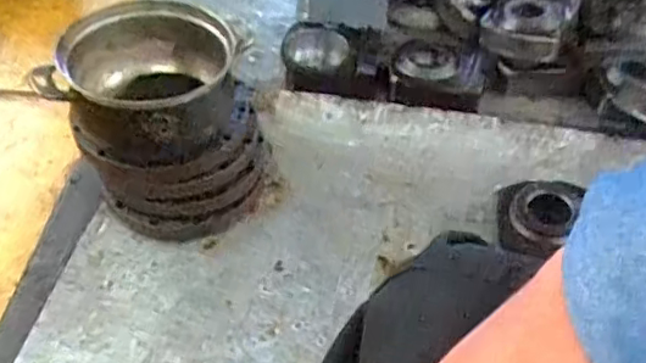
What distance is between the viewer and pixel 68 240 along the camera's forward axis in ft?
3.626

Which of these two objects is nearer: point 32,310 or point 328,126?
point 32,310

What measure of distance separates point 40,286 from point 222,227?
0.922ft

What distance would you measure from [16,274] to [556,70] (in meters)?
1.109

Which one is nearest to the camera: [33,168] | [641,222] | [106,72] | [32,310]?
[641,222]

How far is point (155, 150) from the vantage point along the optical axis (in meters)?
1.040

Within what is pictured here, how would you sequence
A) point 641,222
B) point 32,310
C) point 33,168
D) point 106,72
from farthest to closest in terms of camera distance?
1. point 33,168
2. point 106,72
3. point 32,310
4. point 641,222

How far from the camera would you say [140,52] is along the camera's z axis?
1111mm

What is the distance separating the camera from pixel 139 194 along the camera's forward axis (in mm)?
1087

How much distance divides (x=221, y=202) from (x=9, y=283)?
1.151ft

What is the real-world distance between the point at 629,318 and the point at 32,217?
1.110 meters

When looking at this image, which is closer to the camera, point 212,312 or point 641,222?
point 641,222

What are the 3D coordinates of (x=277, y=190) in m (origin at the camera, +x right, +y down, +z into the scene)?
(-0.080, 0.016, 1.217)

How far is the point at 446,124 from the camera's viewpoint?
127.5 cm

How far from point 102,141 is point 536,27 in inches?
36.90

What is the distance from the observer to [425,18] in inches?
65.40

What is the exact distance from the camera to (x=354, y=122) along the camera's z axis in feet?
4.304

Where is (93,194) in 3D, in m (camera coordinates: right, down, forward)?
(-0.382, 0.021, 1.168)

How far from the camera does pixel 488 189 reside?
4.043 ft

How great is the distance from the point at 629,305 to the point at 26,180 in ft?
3.874

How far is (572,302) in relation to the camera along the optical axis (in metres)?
0.276

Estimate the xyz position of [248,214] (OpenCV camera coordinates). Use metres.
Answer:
(-0.123, 0.055, 1.137)

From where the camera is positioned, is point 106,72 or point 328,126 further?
point 328,126
